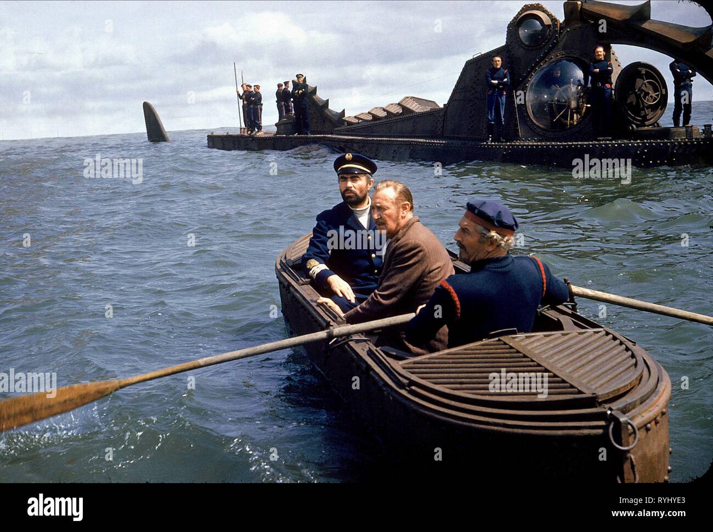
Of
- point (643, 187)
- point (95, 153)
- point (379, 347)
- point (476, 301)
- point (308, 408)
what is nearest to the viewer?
point (476, 301)

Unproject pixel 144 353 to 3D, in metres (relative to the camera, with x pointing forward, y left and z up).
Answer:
(7.91, 2.46, -1.01)

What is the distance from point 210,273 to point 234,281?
0.89 metres

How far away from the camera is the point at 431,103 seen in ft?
80.0

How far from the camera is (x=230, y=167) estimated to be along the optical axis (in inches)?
960

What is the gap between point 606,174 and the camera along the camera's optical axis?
15.8 metres

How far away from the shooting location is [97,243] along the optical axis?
13891 millimetres

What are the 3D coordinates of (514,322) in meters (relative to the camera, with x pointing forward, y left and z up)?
(4.18, -0.97, -0.34)

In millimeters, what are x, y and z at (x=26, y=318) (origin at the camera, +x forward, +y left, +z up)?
(9242, 4487, -708)

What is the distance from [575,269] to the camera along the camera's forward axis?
369 inches

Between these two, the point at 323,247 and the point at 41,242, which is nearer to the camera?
the point at 323,247

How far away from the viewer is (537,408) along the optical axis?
3.61 metres

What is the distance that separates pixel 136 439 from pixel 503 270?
364 cm

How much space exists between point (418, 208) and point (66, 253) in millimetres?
7083

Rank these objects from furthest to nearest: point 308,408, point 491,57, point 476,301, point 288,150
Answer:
point 288,150 > point 491,57 > point 308,408 > point 476,301

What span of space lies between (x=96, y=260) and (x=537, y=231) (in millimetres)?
7876

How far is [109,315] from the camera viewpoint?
362 inches

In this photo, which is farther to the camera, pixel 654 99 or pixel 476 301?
pixel 654 99

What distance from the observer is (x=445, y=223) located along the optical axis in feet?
42.1

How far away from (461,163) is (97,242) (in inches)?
382

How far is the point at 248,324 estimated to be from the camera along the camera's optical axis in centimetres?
870

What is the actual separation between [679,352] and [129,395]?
545cm

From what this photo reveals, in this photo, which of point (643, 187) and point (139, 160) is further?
point (139, 160)
